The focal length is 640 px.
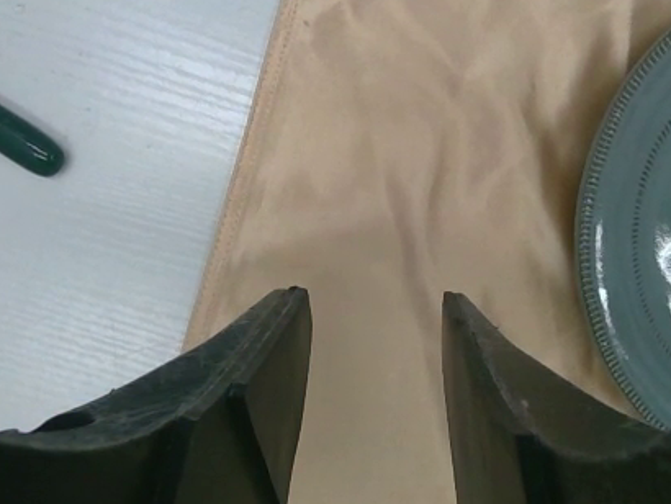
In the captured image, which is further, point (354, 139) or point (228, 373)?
point (354, 139)

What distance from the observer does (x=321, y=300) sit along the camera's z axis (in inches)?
10.45

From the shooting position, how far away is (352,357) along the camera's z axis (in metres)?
0.269

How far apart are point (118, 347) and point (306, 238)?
0.282 feet

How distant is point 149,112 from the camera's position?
0.255 metres

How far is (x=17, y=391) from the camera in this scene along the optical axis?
0.860 feet

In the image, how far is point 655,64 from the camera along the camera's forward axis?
0.244 meters

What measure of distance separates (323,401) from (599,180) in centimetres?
14.5

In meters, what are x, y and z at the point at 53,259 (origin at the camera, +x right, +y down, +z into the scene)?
(-0.109, 0.003, 0.258)

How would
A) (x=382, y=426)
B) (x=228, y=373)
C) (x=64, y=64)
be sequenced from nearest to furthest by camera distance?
(x=228, y=373) → (x=64, y=64) → (x=382, y=426)

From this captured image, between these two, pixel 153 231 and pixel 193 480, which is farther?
pixel 153 231

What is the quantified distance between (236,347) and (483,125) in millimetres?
188

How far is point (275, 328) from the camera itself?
4.54 inches

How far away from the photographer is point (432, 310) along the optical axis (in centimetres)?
26.9

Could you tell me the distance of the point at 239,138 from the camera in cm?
25.8

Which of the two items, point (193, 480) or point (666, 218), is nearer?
point (193, 480)

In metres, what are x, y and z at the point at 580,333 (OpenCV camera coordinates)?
(0.107, 0.036, 0.273)

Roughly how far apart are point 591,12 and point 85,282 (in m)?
0.235

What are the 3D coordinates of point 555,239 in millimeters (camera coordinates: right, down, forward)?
(95, -5, 268)

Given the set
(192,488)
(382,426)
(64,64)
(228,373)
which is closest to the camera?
(192,488)

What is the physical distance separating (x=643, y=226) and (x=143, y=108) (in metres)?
0.211

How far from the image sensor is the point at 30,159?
0.248 meters

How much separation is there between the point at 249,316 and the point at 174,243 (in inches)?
5.73
